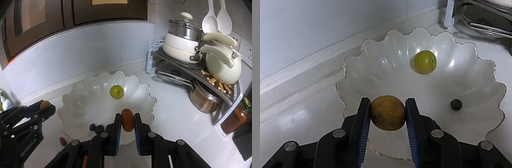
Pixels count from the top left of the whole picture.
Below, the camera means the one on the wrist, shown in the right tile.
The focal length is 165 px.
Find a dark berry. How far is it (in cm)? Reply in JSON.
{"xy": [456, 104], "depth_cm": 26.5}
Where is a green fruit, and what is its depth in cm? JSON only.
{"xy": [424, 61], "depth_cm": 31.9}
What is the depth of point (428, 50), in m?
0.329
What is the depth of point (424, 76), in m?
0.336
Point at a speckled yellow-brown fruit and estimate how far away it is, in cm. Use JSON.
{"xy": [387, 112], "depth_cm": 10.4}
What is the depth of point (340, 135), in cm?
7.2
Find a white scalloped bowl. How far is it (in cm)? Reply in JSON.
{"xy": [483, 93], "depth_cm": 26.2}
